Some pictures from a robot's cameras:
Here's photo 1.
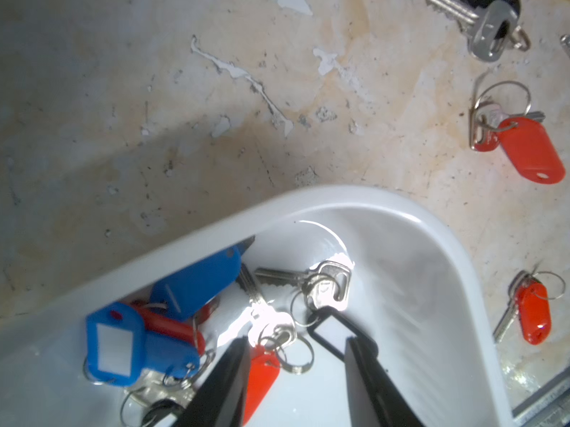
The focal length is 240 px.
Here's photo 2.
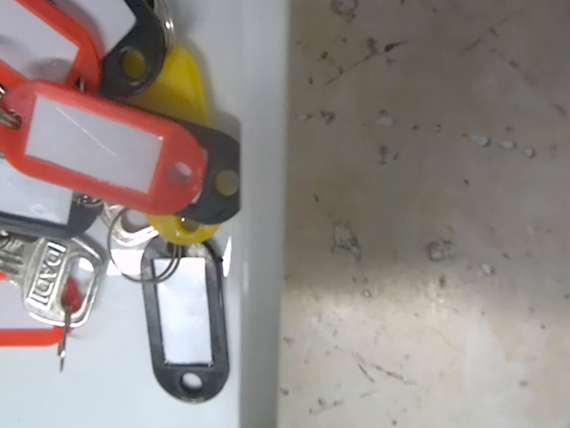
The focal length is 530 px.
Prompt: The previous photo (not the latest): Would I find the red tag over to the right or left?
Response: right

